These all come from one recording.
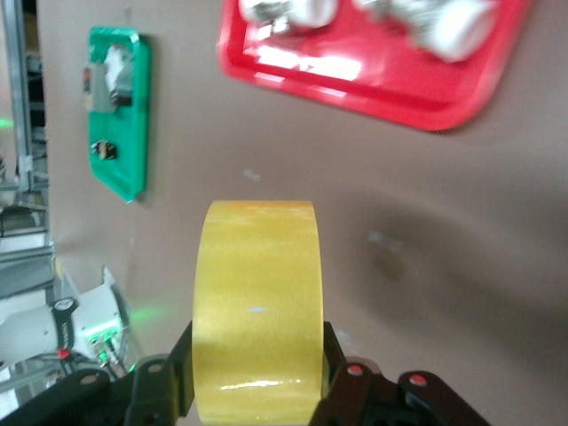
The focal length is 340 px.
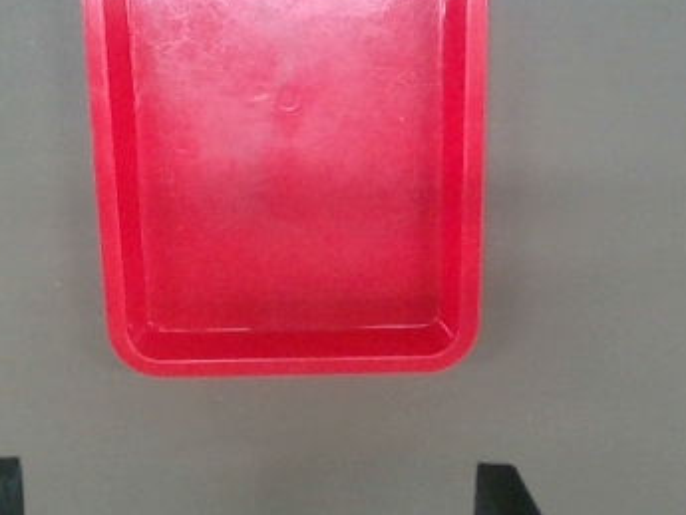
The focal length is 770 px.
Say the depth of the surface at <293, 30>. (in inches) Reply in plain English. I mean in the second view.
That's 20.6 in.
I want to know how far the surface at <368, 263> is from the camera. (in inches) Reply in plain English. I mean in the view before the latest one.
It's roughly 14.2 in from the lens.
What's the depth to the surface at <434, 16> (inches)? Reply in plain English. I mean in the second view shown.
The camera is 20.6 in from the surface at <434, 16>.
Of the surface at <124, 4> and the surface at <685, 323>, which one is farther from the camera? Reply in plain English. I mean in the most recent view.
The surface at <685, 323>.
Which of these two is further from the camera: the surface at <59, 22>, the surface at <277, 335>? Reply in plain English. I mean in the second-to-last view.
The surface at <59, 22> is farther.
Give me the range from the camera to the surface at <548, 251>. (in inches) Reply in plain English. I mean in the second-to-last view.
Looks like 9.8 in.
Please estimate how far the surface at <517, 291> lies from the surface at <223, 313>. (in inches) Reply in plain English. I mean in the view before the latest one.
Straight line: 9.6 in.
